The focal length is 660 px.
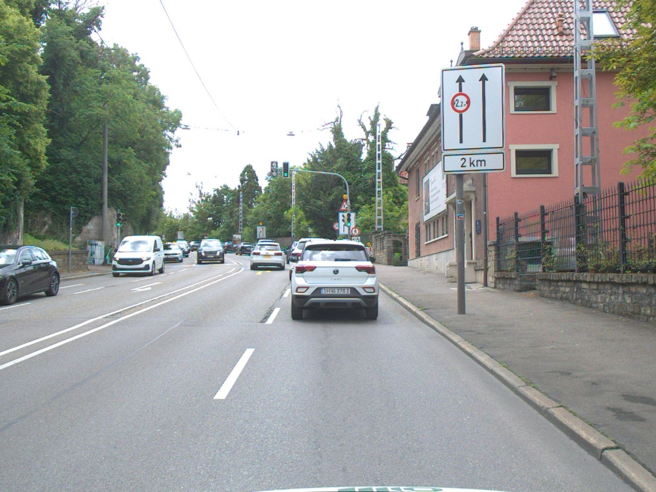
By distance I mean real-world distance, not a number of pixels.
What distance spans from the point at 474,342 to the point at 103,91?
142 feet

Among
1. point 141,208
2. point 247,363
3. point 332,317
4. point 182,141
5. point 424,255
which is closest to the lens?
point 247,363

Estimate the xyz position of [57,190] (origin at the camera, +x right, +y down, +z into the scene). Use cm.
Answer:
(-1600, -315, 3987)

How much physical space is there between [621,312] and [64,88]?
122ft

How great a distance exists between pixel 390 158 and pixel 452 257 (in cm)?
3023

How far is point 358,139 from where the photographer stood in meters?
57.8

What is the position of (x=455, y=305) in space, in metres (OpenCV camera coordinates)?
(2.86, 1.27, 14.73)

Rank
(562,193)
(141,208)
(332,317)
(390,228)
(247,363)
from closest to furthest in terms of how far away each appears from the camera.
(247,363) < (332,317) < (562,193) < (141,208) < (390,228)

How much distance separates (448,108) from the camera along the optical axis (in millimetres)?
12983

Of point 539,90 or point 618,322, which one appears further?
point 539,90

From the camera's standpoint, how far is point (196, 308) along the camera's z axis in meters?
15.4

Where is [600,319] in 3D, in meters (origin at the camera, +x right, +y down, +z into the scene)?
(4.62, 1.19, 11.06)

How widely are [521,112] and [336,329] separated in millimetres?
11481

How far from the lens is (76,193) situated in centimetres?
4047

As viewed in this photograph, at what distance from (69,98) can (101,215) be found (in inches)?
311

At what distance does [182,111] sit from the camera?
216ft

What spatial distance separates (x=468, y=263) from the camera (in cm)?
2335

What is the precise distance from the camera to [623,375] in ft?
22.3

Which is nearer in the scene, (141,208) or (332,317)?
(332,317)

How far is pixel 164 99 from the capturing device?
6255 cm

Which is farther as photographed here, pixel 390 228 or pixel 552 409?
pixel 390 228

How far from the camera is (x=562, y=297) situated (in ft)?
47.1

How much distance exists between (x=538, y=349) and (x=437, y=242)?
2091 cm
